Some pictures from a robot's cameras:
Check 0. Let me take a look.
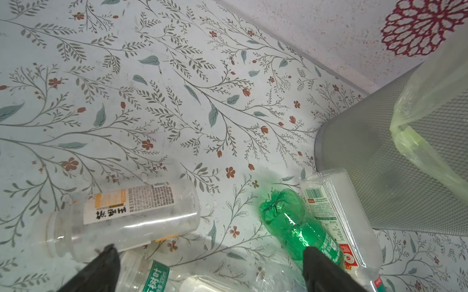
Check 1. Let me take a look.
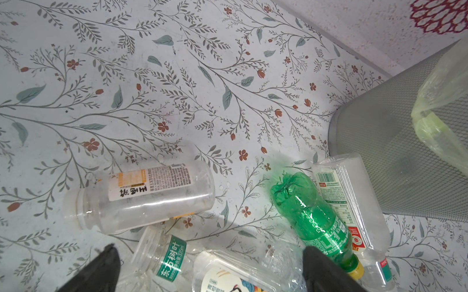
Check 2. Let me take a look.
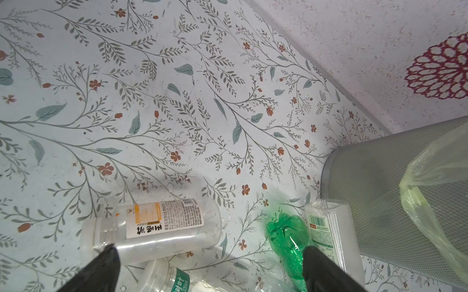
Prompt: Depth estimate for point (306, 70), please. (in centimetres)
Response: 46.1 centimeters

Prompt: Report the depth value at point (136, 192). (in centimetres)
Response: 24.3 centimeters

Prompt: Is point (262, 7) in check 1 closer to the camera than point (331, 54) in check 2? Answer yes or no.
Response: yes

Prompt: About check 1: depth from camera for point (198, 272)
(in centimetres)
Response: 19.0 centimeters

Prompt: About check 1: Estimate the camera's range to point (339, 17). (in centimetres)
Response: 47.5 centimeters

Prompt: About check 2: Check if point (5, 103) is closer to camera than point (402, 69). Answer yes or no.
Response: yes

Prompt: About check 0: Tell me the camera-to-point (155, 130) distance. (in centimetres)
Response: 26.8 centimeters

